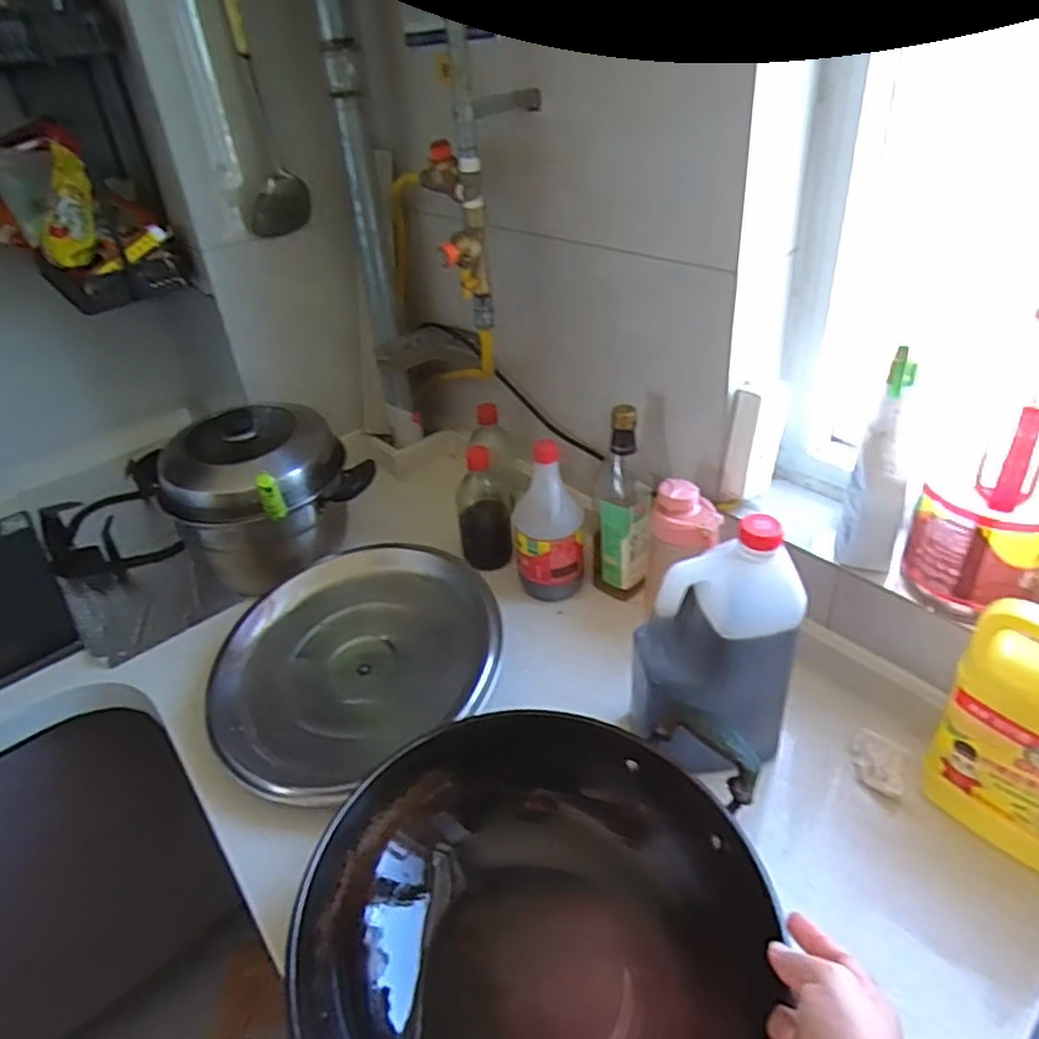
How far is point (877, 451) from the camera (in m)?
0.637
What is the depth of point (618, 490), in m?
0.825
